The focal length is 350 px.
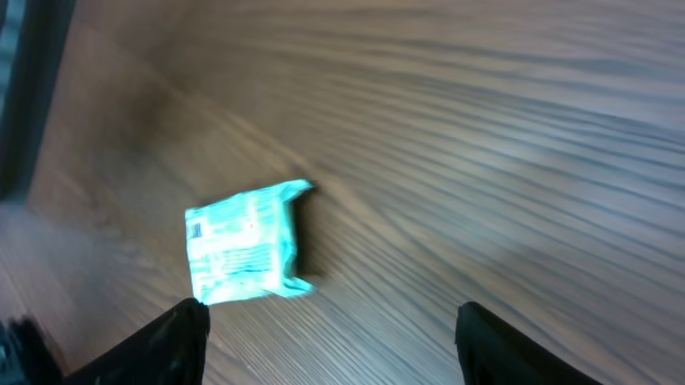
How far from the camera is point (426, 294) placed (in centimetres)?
20.0

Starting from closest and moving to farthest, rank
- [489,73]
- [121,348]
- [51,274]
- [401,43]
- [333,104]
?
[121,348]
[489,73]
[401,43]
[333,104]
[51,274]

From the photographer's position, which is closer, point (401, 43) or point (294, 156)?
point (401, 43)

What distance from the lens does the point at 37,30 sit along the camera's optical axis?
40.0 centimetres

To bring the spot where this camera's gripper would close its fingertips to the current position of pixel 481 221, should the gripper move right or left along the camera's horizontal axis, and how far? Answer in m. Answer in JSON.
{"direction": "right", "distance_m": 0.077}

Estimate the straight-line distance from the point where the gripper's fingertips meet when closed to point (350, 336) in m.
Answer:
0.141

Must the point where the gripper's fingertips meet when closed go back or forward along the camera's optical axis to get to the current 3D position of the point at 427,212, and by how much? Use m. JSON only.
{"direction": "forward", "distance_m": 0.107}

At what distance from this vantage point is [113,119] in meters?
0.370

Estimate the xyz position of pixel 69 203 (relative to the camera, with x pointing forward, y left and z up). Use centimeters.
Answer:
(41.2, 32.4, -1.6)

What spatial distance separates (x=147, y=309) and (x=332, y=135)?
0.252 m

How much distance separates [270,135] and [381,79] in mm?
94

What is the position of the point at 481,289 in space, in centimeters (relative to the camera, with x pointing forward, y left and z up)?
(18.6, -7.6, -5.3)

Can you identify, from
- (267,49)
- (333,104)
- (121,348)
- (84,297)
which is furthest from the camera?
(84,297)

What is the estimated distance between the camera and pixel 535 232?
0.574 ft

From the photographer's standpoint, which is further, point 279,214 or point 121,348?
point 279,214

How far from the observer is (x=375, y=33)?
8.79 inches

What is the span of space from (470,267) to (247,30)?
242mm

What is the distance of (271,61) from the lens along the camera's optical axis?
0.265m

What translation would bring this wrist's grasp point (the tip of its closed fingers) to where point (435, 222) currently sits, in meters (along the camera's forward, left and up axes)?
(0.105, -0.055, 0.016)

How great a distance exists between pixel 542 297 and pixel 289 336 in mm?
163

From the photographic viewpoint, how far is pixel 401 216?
210 millimetres

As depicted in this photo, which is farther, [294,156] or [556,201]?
[294,156]

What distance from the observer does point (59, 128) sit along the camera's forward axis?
429 millimetres

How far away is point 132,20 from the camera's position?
1.181 feet

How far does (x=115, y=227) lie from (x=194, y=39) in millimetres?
210

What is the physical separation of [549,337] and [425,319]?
6.2cm

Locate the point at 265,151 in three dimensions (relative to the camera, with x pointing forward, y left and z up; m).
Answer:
(0.263, 0.056, 0.030)
